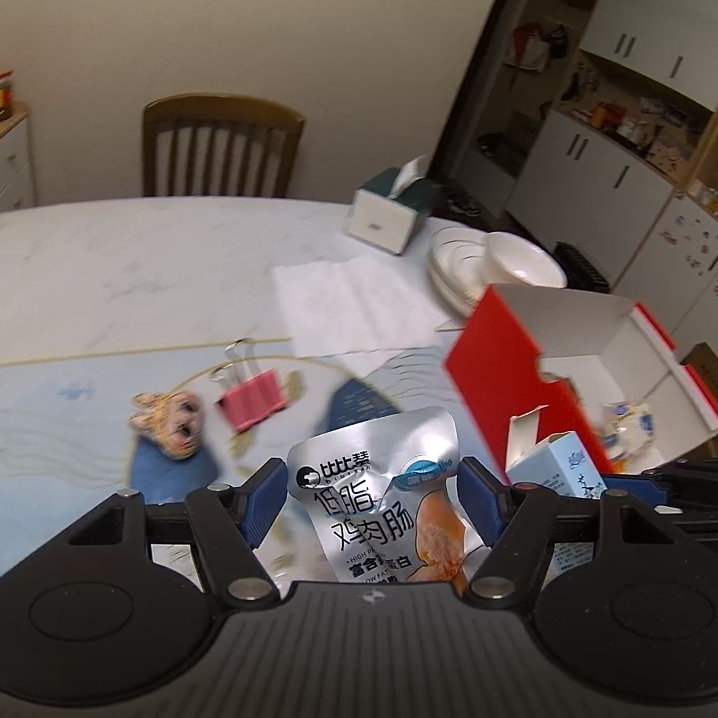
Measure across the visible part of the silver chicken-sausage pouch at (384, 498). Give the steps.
Actual size ≈ 5.5 cm
Endpoints: (305, 505), (447, 493)
Apparent size = √((447 − 305)² + (505 − 493)²) = 143 px
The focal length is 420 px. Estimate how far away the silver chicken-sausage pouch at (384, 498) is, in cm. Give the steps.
Distance from the camera = focal length × actual size ÷ apparent size = 420 × 5.5 ÷ 143 = 16.2 cm
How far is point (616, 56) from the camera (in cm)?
152.3
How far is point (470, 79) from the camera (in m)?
2.538
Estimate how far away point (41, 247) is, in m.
0.385
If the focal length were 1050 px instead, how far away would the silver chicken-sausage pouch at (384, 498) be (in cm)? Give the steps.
Distance from the camera = focal length × actual size ÷ apparent size = 1050 × 5.5 ÷ 143 = 40.4 cm
